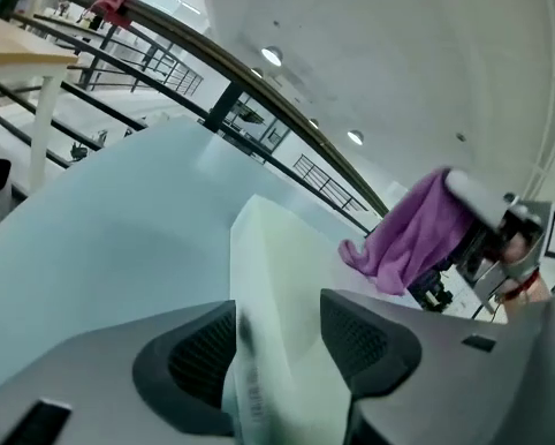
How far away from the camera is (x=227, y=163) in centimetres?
43.5

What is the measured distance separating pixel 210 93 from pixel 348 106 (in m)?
4.536

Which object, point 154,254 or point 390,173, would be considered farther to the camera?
point 390,173

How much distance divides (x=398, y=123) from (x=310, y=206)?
4423 millimetres

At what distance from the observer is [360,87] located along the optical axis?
3.092 m

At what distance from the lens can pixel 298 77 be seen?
4.287 meters

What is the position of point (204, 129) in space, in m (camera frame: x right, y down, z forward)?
(-0.250, -0.310, 0.519)

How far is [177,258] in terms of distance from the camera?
147 millimetres

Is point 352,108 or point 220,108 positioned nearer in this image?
point 220,108

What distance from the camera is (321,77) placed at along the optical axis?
3.686 meters

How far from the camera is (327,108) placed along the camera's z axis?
4.935 meters

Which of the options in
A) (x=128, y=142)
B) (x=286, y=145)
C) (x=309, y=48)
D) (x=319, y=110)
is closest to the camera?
(x=128, y=142)

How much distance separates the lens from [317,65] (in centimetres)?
330.6

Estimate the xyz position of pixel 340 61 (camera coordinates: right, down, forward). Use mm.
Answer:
(1342, -3462, 2758)

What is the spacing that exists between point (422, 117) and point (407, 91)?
0.653 m

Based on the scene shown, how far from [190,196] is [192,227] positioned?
0.061 metres

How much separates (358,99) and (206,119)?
4641mm

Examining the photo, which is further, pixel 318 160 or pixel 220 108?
pixel 318 160

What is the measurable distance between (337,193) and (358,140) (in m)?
1.767

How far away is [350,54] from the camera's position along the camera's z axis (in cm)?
241.2

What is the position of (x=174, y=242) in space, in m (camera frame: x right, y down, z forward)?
(-0.100, 0.020, 0.156)

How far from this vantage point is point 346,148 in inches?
201.36

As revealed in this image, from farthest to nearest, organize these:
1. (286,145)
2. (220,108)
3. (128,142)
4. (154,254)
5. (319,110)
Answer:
(286,145) > (319,110) > (220,108) > (128,142) > (154,254)
